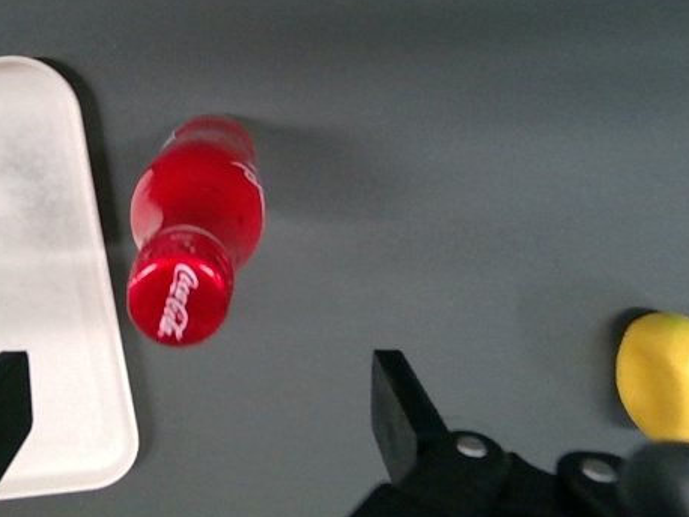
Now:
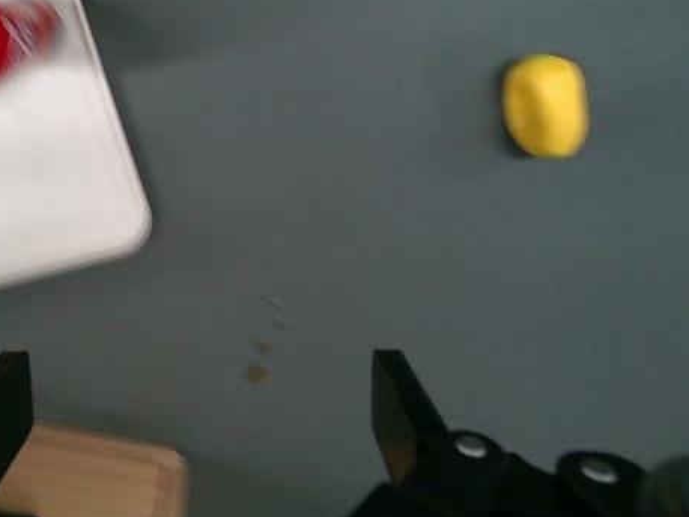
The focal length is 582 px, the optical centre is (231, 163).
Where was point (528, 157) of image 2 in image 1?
[643, 434]
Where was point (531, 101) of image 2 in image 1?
[660, 376]
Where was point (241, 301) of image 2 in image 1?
out of view
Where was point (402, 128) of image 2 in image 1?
[482, 376]
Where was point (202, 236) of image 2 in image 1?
[206, 478]
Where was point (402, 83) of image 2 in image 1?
[490, 323]
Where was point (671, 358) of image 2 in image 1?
out of view
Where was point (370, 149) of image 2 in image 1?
[438, 397]
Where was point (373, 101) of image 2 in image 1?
[450, 340]
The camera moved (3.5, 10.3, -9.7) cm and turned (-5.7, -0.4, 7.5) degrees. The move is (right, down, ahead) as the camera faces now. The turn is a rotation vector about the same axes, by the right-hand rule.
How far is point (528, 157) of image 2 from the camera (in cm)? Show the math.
Same point in image 1: (643, 434)
Lens distortion: small
Without the rotation = (643, 434) rotated by (5.7, 0.4, -7.5) degrees = (662, 314)
Shift in y = 314 - 157 = 157 px
Pixels from centre = 314 - 163 = 151 px
Depth = (focal length × move down - pixels from centre × move ahead) / shift = (582 × 10.3 - 151 × (-9.7)) / 157 = (5994.6 - (-1464.7)) / 157 = 7459.3 / 157 = 47.5 cm
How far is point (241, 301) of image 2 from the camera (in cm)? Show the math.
Same point in image 1: out of view, so can't triangulate
Estimated depth ≈ 50.0 cm
